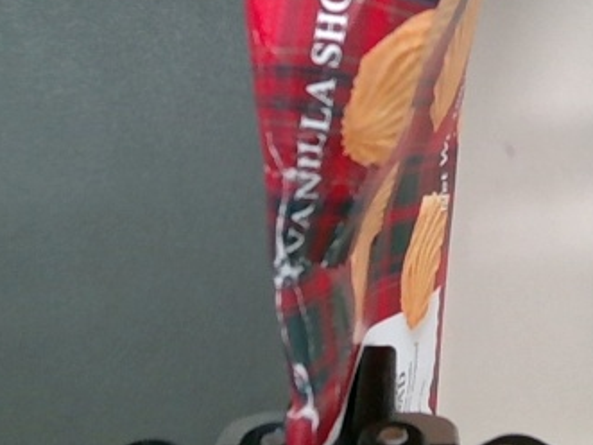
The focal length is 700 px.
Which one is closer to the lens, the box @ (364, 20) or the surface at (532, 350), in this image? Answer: The box @ (364, 20)
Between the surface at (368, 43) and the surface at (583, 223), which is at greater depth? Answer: The surface at (583, 223)
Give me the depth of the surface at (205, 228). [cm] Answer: About 28.6 centimetres
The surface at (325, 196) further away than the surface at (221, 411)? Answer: No
